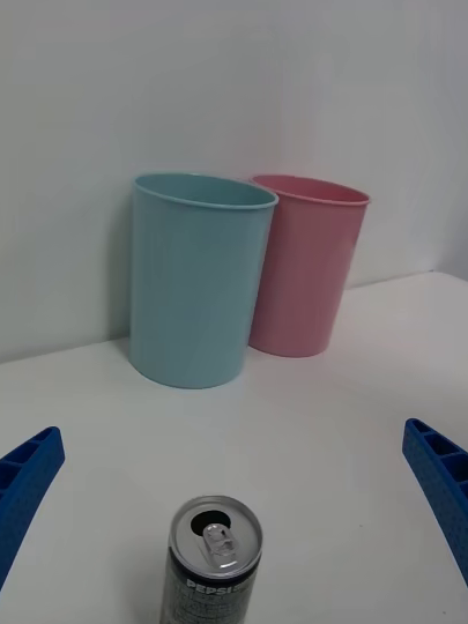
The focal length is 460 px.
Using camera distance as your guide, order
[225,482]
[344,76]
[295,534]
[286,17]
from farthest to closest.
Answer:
[344,76]
[286,17]
[225,482]
[295,534]

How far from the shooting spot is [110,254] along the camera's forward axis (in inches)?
22.49

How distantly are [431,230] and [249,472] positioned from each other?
77.6cm

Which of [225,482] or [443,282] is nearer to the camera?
[225,482]

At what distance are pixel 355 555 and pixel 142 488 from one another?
0.611 ft

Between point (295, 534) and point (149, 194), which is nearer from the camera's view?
point (295, 534)

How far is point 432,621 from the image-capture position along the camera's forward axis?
0.318m

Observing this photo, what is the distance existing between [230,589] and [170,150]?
1.576 ft

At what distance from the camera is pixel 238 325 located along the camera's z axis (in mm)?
529

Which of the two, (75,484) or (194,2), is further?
(194,2)

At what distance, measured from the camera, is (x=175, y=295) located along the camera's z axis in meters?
0.489

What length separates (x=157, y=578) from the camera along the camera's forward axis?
0.329 m

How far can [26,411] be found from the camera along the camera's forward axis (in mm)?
470

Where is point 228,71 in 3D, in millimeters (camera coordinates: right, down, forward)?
(-7, -301, 561)

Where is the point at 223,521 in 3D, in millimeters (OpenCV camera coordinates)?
(-6, 121, 262)

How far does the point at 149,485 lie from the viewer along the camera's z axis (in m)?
0.405

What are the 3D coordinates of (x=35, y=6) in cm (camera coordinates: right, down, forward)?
(-18.8, -28.9, 42.4)

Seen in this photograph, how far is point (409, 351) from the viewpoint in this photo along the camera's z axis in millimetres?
695

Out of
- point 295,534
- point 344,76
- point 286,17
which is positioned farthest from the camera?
point 344,76

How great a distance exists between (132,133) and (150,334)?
235mm

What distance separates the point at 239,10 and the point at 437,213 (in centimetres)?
63.2

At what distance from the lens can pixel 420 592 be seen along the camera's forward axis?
13.28 inches

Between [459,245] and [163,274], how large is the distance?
88.2cm
